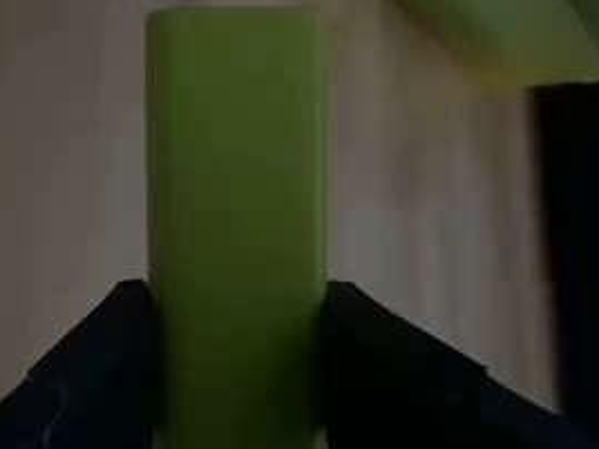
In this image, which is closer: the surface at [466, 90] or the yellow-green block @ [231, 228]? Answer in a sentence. Comparing how far the surface at [466, 90] and the yellow-green block @ [231, 228] are from the camera, the nearer is the yellow-green block @ [231, 228].
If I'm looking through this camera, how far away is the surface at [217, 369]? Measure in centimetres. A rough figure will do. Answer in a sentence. In this image, the depth of the surface at [217, 369] is roughly 10 cm.
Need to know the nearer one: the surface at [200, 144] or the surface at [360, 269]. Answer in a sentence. Comparing how far the surface at [200, 144] and the surface at [360, 269] are from the camera, the nearer is the surface at [200, 144].
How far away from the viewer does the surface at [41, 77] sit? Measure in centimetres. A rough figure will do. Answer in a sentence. From the lens, the surface at [41, 77] is about 20 cm away.
